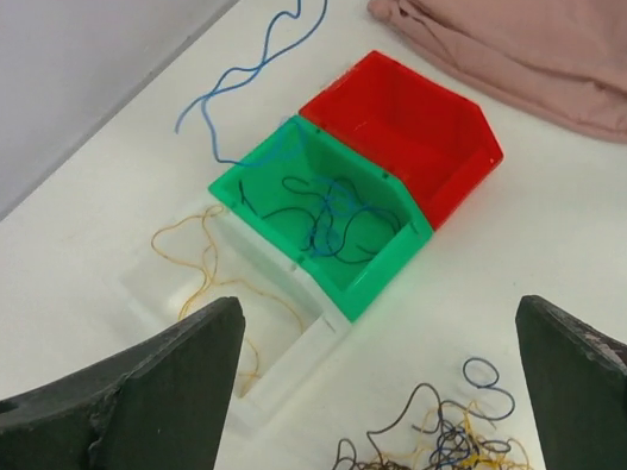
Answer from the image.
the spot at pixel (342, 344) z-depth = 48 centimeters.
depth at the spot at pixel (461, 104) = 51 centimeters.
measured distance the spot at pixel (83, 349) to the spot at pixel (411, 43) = 52 centimeters.
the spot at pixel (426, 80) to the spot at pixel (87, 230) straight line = 40 centimeters.
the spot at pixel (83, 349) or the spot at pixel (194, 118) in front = The spot at pixel (83, 349).
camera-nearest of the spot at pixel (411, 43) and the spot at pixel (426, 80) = The spot at pixel (426, 80).
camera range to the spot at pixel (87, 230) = 60 centimeters.
